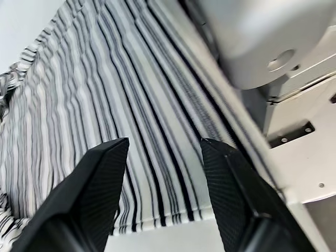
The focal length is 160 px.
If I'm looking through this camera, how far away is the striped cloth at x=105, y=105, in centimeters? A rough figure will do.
Roughly 19 cm.
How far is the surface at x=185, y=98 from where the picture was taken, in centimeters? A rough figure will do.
It's about 13 cm away.
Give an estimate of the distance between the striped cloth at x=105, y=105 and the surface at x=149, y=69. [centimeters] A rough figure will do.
My estimate is 7 cm.
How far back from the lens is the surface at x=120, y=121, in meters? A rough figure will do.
I'd say 0.17 m.
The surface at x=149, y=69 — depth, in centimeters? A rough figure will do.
Estimated at 16 cm.
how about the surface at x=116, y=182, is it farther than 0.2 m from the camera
no
